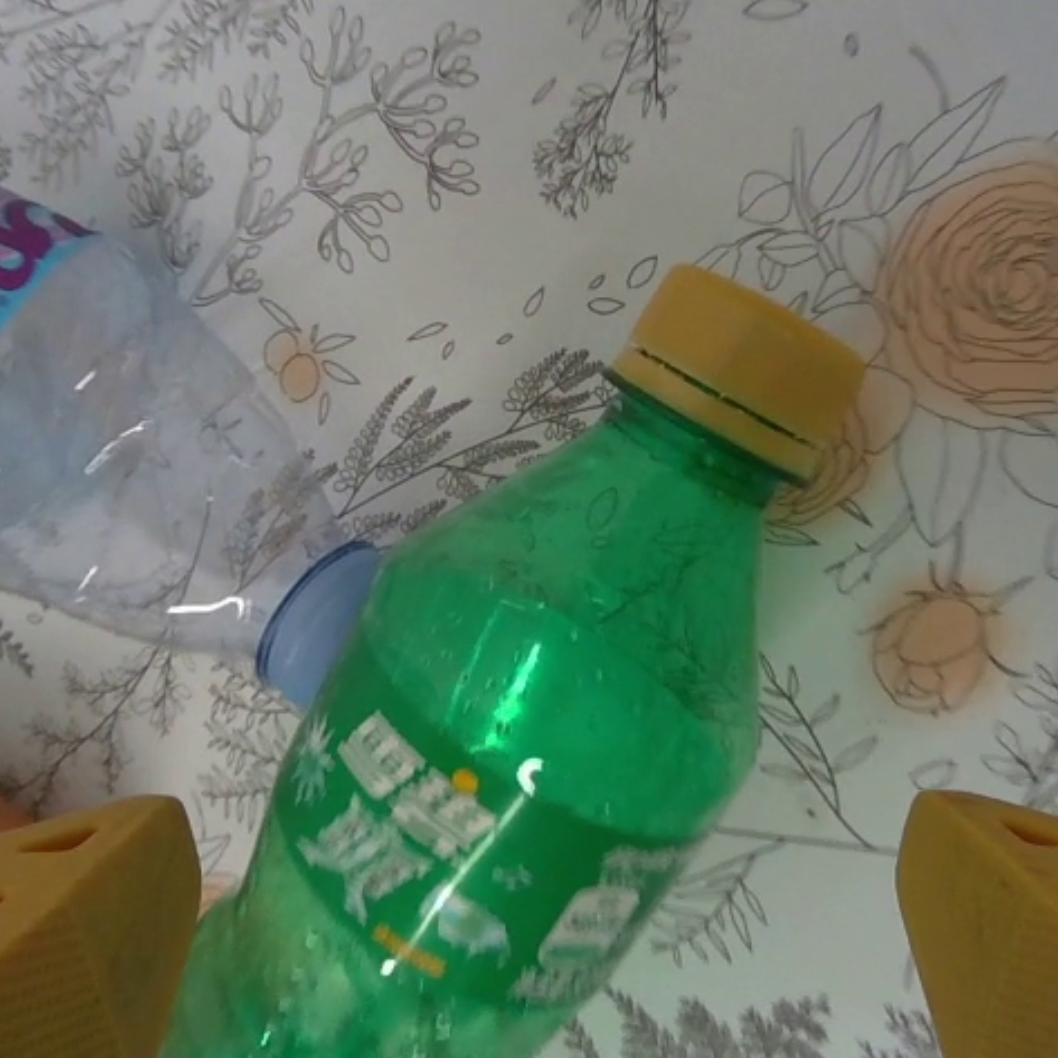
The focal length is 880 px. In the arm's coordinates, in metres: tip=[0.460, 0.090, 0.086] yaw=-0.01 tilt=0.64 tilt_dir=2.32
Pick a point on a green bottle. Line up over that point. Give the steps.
Green bottle: pixel (529, 734)
Spot straight below the gripper: (594, 807)
Error right in the picture ~ -0.007 m
Error up in the picture ~ 0.009 m
Picture right, in the arm's axes = (cos(yaw), sin(yaw)) = (cos(-0.01), sin(-0.01)) = (1.000, -0.010)
Picture up, in the arm's axes = (-sin(yaw), cos(yaw)) = (0.010, 1.000)
Move = error right * picture right + error up * picture up = -0.007 * (1.000, -0.010) + 0.009 * (0.010, 1.000) = (-0.007, 0.009) m
Target = tip + move = (0.460, 0.090) + (-0.007, 0.009) = (0.453, 0.099) m
Length of the move = sqrt((-0.007)**2 + 0.009**2) = 0.011 m
Already lined up (within 0.02 m)? 0.011 < 0.02, so yes
